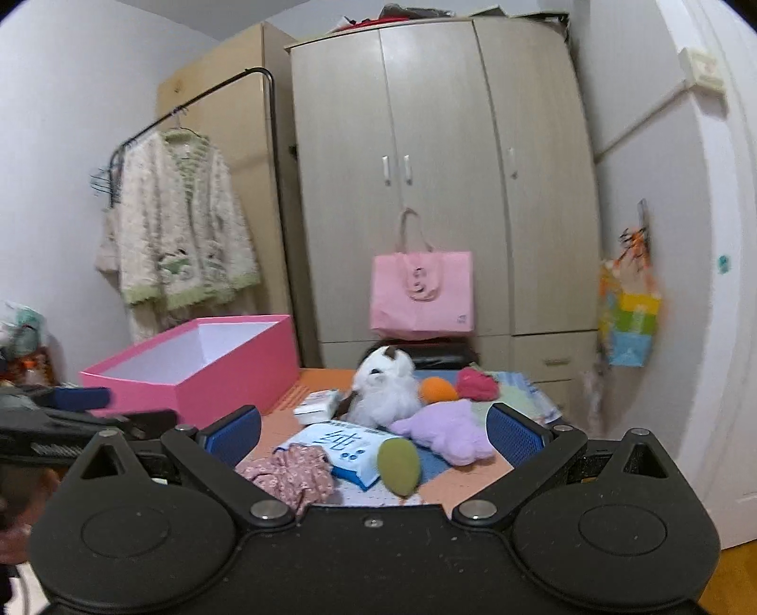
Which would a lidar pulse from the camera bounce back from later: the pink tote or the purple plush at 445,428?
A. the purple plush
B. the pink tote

B.

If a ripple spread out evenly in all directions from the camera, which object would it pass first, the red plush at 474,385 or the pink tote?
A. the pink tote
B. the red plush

B.

